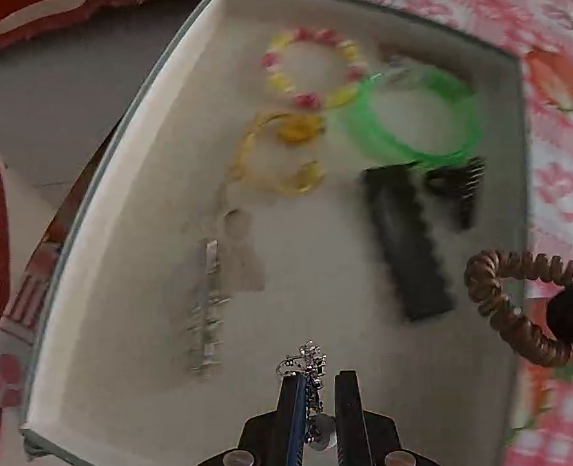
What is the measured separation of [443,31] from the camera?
9.01 inches

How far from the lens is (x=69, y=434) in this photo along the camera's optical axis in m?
0.15

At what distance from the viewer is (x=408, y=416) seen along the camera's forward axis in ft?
0.55

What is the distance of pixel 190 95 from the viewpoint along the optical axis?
0.23 metres

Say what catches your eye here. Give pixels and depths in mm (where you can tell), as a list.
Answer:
- green bangle (411, 121)
- white tray (446, 27): 226 mm
- pink-yellow bead bracelet (311, 66)
- yellow bangle (279, 153)
- silver earring (311, 366)
- black comb clip (408, 243): 193 mm

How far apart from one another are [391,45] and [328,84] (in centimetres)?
6.2

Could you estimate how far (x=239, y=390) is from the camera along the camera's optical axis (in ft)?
0.56

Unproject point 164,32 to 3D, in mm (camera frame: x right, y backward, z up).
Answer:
(-343, -967, 558)

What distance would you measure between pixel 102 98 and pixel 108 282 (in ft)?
2.90

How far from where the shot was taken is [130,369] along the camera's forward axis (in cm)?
17.3

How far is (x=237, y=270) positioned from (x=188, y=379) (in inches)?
2.24

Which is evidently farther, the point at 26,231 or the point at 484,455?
the point at 26,231

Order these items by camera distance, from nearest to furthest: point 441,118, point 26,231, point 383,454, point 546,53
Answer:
point 383,454 → point 441,118 → point 546,53 → point 26,231

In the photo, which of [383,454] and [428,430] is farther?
[428,430]

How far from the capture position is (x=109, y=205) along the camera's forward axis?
0.19m

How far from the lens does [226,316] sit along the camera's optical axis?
7.20 inches

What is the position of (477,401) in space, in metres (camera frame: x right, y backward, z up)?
(0.094, -0.167, -0.082)

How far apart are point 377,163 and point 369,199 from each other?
0.02m
